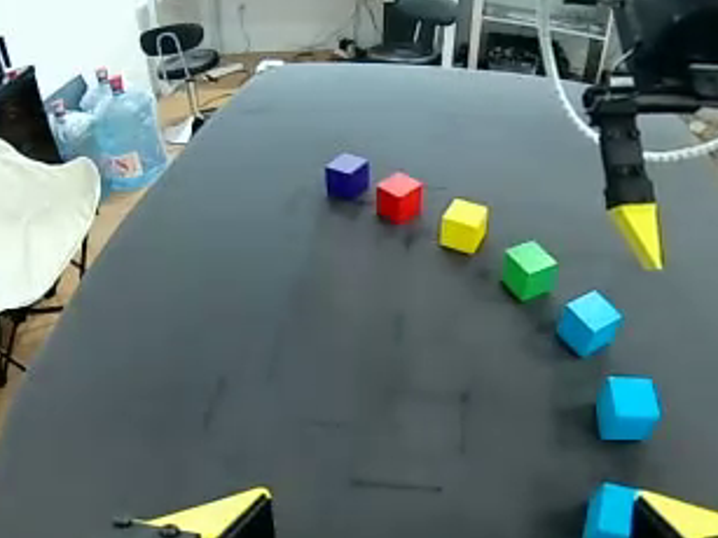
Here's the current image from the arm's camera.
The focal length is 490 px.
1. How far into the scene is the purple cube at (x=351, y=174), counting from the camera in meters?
0.45 m
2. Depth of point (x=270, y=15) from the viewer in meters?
3.01 m
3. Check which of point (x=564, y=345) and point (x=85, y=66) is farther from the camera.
point (x=85, y=66)
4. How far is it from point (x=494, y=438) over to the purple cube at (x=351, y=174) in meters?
0.27 m
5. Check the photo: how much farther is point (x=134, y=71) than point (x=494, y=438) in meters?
2.22 m
